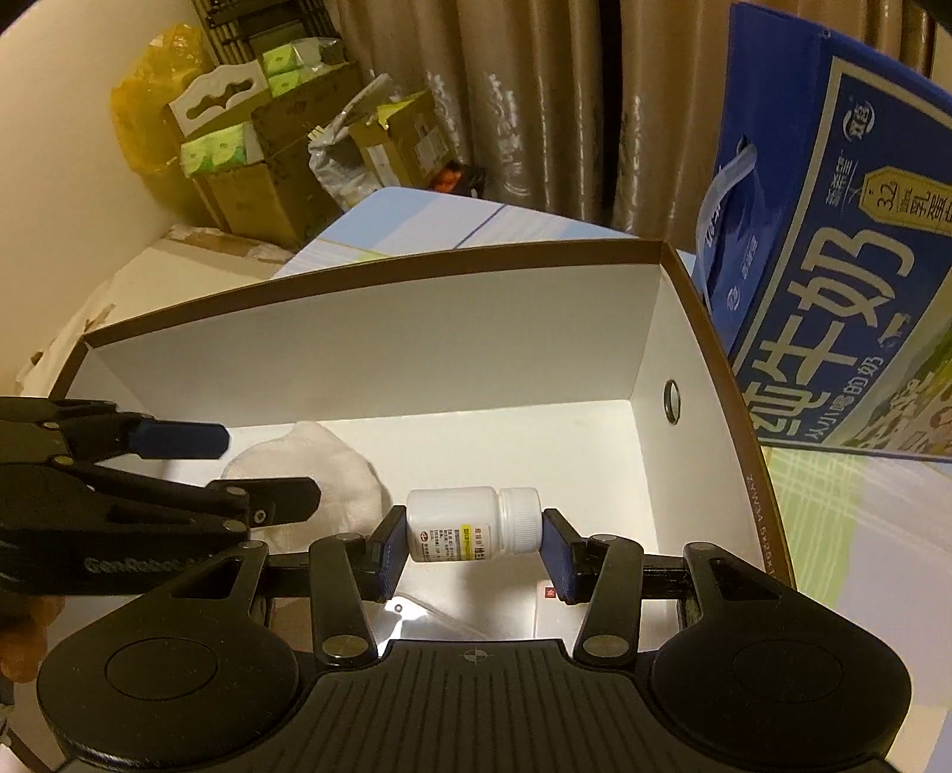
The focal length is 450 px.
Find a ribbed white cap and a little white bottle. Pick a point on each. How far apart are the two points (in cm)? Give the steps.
Ribbed white cap: pixel (520, 503), depth ≈ 13.8 cm
Little white bottle: pixel (451, 524), depth ≈ 13.2 cm
Difference in the image plane ≈ 2.2 cm
Depth difference = 13.8 - 13.2 = 0.6 cm
Straight-line distance = sqrt(difference in the image plane^2 + depth difference^2) = sqrt(2.2^2 + 0.6^2) = 2.3 cm
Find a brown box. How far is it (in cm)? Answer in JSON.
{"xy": [408, 151], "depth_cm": 79.3}
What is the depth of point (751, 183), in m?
0.14
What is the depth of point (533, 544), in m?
0.14
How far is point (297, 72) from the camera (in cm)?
86.3
